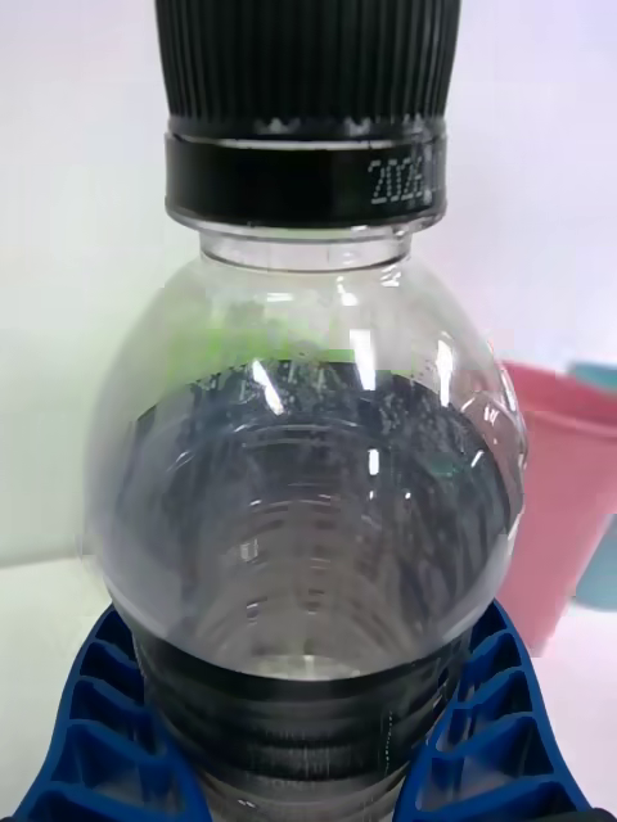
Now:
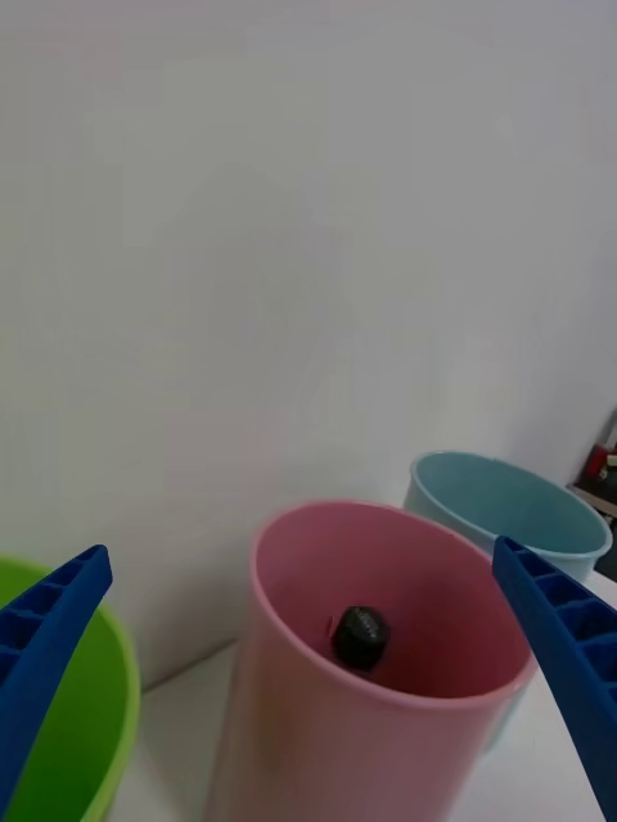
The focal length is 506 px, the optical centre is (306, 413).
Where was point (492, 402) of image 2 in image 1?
out of view
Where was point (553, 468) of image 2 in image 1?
out of view
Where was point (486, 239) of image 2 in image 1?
out of view
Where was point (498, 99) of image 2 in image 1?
out of view
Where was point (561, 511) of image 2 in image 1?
out of view
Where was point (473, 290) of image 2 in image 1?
out of view
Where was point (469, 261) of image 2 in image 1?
out of view
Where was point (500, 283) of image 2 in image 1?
out of view
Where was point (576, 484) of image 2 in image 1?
out of view
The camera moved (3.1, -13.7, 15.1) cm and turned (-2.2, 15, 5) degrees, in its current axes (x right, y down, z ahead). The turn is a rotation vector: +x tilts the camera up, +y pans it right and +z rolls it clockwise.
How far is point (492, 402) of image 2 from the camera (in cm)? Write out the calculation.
Match in image 1: out of view, so can't triangulate
Depth: about 69.6 cm
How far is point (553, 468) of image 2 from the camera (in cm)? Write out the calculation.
Match in image 1: out of view, so can't triangulate
Depth: about 110.1 cm
